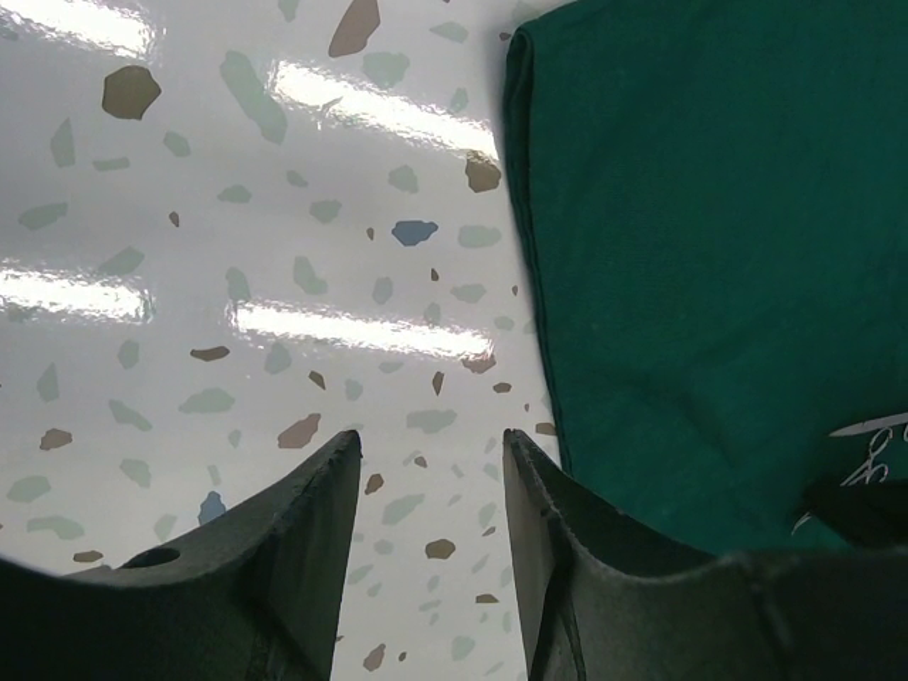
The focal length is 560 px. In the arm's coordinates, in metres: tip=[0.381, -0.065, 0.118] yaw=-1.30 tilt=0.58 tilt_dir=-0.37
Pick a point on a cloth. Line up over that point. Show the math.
Cloth: at (707, 152)
Where the gripper would land: (352, 317)
Gap right in the picture: about 0.179 m
Gap up in the picture: about 0.066 m
Picture right, in the arm's axes = (cos(yaw), sin(yaw)) = (cos(-1.30), sin(-1.30)) = (0.267, -0.964)
Picture up, in the arm's axes = (-sin(yaw), cos(yaw)) = (0.964, 0.267)
Move = gap right * picture right + gap up * picture up = 0.179 * (0.267, -0.964) + 0.066 * (0.964, 0.267) = (0.111, -0.155) m
Target = tip + move = (0.381, -0.065) + (0.111, -0.155) = (0.492, -0.220) m
Distance to move = sqrt(0.111^2 + (-0.155)^2) = 0.191 m
Lined up before moving (within 0.02 m)? 0.191 >= 0.02, so no
